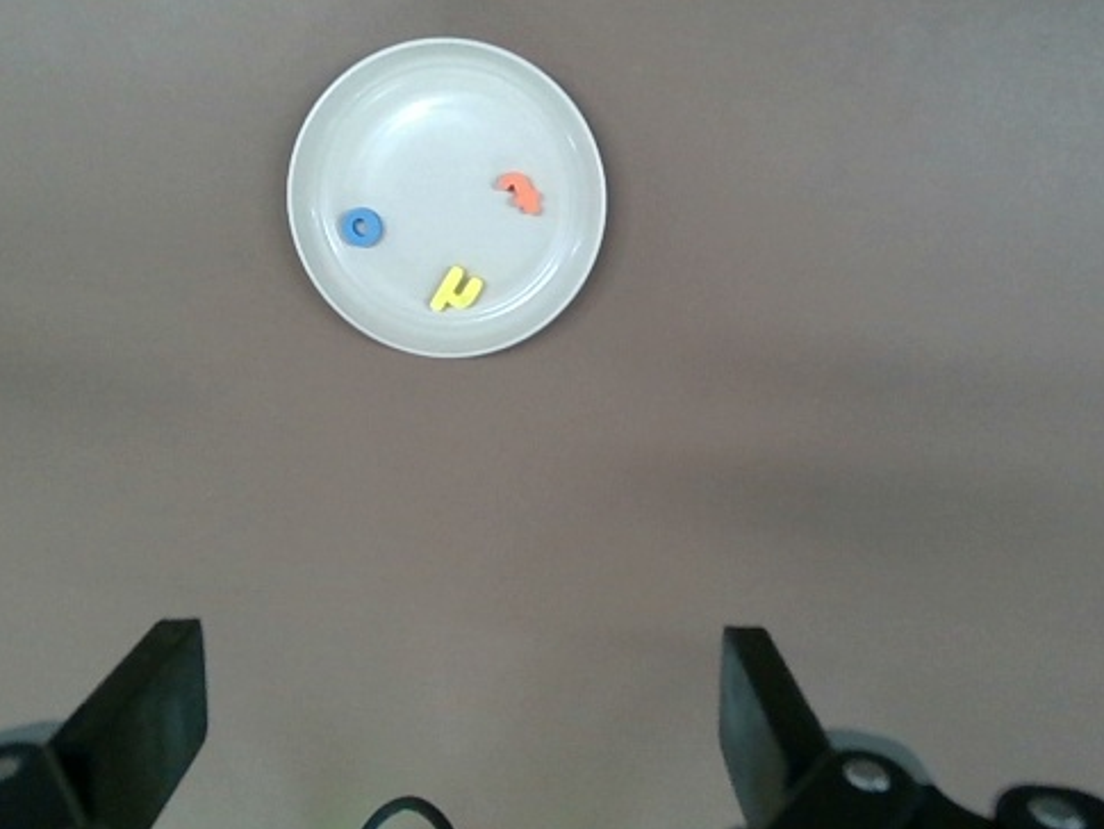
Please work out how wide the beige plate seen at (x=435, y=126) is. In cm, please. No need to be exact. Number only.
20
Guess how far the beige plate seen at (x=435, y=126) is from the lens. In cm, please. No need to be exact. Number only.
56
